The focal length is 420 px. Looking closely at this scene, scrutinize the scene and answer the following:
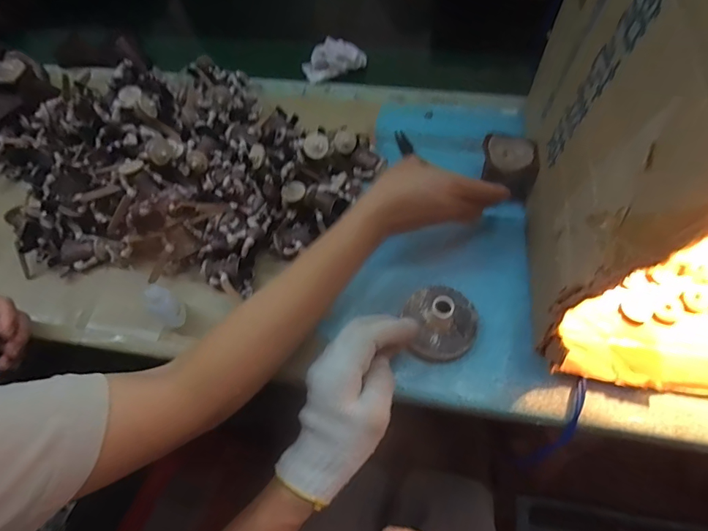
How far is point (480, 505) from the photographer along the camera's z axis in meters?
0.50

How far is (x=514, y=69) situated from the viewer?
799 mm

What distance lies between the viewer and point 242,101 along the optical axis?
0.60 metres

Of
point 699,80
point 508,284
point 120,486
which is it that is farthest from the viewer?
point 120,486

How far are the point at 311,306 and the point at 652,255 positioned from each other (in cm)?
25.4

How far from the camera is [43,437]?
0.28m

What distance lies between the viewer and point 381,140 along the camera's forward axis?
0.58 m

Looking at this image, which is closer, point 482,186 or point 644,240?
point 644,240

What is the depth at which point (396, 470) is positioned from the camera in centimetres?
56.3

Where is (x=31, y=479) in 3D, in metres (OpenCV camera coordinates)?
(-0.201, 0.134, 0.272)

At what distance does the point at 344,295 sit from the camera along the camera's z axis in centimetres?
46.8

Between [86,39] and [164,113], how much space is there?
33.5 centimetres

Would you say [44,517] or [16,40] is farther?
[16,40]

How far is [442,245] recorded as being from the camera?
0.49 metres

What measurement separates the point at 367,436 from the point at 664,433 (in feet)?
0.89

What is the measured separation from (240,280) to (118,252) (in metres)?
0.16

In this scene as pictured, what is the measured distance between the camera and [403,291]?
47.0 cm

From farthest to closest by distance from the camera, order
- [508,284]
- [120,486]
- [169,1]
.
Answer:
[169,1], [120,486], [508,284]

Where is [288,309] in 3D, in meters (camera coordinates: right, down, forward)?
(-0.056, 0.038, 0.367)

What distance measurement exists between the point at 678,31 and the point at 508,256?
254 millimetres

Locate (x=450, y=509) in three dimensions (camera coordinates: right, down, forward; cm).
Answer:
(11.4, 28.9, 49.8)

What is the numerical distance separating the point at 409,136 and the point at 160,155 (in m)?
0.31

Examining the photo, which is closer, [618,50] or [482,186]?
[618,50]
